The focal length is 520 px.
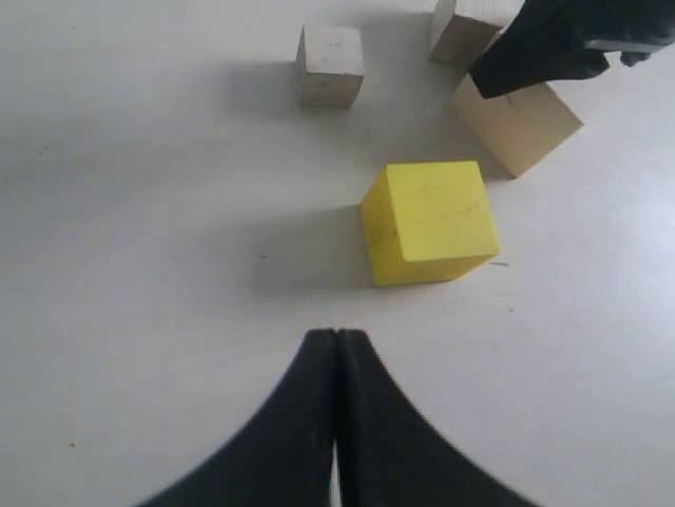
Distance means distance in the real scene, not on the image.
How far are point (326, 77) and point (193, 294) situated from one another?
0.165 m

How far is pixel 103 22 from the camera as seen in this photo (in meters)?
0.366

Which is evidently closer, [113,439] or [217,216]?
[113,439]

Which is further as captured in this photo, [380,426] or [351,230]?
[351,230]

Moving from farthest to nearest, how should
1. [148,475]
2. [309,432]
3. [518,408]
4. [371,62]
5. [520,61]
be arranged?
[371,62], [518,408], [520,61], [148,475], [309,432]

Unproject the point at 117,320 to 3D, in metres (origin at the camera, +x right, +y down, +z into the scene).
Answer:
(-0.125, 0.052, 0.299)

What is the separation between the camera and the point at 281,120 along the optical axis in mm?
367

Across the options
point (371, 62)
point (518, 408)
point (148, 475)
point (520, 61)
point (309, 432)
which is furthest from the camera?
point (371, 62)

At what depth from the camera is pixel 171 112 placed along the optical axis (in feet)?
1.156

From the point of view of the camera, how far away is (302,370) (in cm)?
9.5

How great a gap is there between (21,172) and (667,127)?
48.6 cm

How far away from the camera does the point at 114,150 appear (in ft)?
1.098

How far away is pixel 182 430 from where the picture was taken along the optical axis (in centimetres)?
28.6

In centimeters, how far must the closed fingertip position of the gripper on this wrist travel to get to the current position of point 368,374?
2.7

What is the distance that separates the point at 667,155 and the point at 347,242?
284 mm

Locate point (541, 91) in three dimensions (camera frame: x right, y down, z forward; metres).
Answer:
(0.132, -0.088, 0.334)

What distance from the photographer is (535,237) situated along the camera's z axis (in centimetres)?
37.6

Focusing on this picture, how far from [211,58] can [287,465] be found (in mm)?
352

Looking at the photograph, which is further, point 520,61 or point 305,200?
point 305,200

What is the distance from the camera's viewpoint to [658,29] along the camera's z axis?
0.896ft

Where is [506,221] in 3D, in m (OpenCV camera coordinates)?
(0.124, -0.006, 0.376)

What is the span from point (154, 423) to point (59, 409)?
0.162ft

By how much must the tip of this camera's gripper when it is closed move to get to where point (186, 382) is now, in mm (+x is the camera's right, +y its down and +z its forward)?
(-86, 54, 175)

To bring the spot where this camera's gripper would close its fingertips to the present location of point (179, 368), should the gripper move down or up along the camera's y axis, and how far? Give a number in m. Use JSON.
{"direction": "down", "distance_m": 0.047}

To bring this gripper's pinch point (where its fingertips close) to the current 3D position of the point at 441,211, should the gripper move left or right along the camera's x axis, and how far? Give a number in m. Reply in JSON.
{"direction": "right", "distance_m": 0.059}

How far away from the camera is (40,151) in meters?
0.325

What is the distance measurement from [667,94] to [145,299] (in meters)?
0.452
